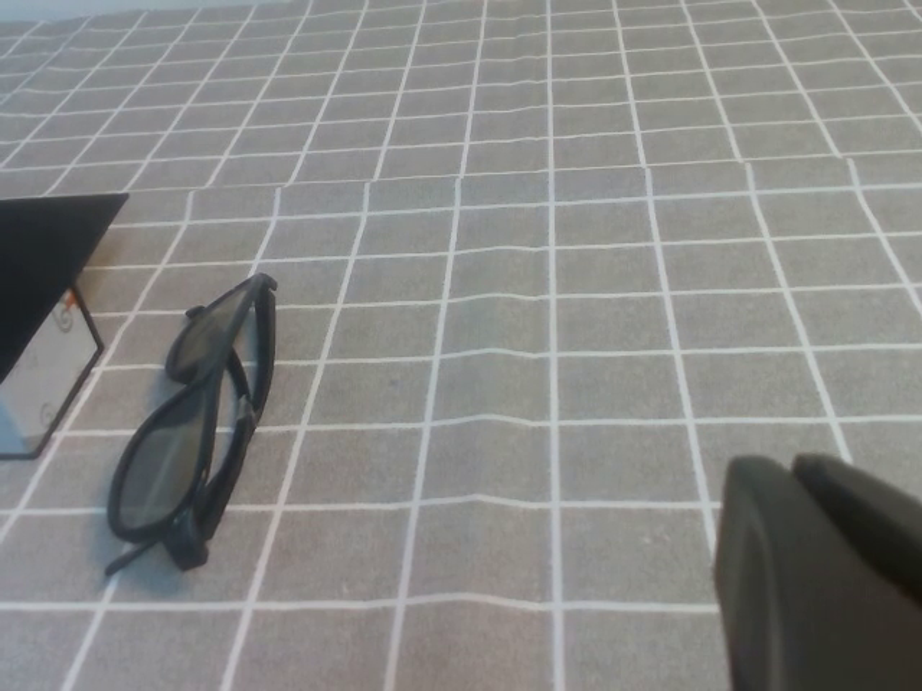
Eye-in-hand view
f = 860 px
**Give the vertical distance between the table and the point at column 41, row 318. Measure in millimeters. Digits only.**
34

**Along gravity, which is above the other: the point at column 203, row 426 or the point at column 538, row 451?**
point at column 203, row 426

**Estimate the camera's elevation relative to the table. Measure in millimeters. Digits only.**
228

